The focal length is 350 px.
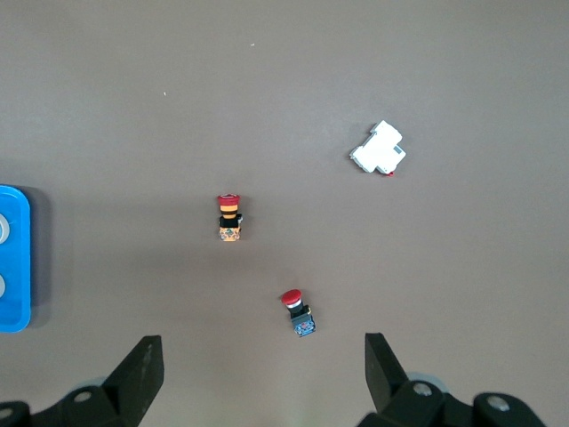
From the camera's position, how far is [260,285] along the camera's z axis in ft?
2.063

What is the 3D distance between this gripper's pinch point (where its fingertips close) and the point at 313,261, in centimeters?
46.2

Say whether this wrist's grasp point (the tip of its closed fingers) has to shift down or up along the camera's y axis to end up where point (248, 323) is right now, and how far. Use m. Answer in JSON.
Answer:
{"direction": "down", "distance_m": 0.142}

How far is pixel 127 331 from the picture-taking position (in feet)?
2.107

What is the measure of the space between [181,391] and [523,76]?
836 mm

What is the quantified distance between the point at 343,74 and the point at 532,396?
27.85 inches

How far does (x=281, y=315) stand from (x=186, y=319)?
178mm

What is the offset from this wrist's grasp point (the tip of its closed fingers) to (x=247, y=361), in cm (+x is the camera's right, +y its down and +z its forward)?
(-6.4, 22.0, 49.0)

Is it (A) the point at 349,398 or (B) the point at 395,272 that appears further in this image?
(A) the point at 349,398

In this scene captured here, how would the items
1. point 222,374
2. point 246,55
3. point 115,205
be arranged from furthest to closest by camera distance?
point 222,374 → point 115,205 → point 246,55

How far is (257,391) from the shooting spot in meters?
0.664

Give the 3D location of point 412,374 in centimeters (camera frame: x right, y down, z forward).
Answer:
(24.3, 30.6, 65.7)

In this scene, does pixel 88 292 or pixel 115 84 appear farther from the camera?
pixel 88 292

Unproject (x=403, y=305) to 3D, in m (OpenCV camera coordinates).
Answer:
(0.216, 0.168, 0.635)

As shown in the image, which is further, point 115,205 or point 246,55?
point 115,205

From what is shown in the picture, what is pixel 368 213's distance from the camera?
60.7cm

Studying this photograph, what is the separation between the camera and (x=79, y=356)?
2.137 feet

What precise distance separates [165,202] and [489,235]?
579 mm

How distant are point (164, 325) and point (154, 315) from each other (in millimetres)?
27

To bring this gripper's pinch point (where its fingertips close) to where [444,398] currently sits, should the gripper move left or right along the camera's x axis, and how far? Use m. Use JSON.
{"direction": "right", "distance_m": 0.058}

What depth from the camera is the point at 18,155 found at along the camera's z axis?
0.590m

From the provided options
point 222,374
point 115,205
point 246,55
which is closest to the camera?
point 246,55

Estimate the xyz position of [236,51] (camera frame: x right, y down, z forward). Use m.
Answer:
(-0.082, -0.270, 0.565)

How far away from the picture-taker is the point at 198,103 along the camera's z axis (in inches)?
22.77

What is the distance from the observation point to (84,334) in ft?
2.112

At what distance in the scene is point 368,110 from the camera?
22.83 inches

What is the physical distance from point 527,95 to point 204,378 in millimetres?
769
